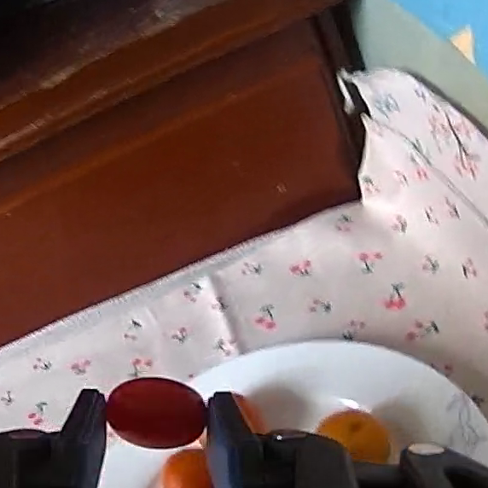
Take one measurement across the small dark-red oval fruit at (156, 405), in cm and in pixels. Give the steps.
Physical span ≈ 1.6 cm
Edges: (156, 377), (156, 449)
Span in pixels = 449 − 377 = 72 px
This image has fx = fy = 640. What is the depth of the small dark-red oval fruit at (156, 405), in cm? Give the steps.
Depth = focal length × physical span / span in pixels = 640 × 1.6 / 72 = 14.2 cm
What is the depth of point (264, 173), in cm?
39.3
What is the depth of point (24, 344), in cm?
43.4
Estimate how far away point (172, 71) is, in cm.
33.2
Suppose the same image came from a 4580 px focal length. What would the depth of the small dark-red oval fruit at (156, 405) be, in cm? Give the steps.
Depth = focal length × physical span / span in pixels = 4580 × 1.6 / 72 = 101.8 cm
